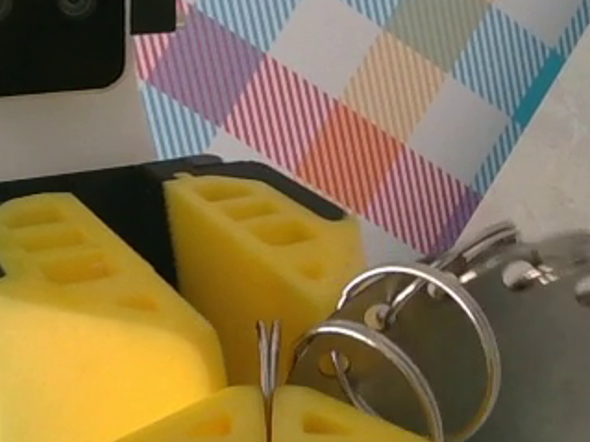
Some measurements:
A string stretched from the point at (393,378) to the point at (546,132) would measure 25.0 inches.
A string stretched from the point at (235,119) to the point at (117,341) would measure 25.2 inches.
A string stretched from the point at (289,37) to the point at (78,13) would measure 22.8 inches.
